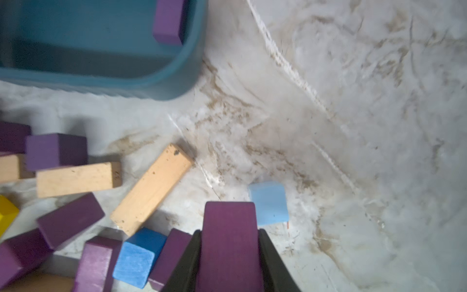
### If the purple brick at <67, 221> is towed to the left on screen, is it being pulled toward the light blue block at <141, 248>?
no

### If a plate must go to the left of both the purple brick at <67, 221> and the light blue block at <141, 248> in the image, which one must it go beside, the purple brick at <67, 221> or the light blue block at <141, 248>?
the purple brick

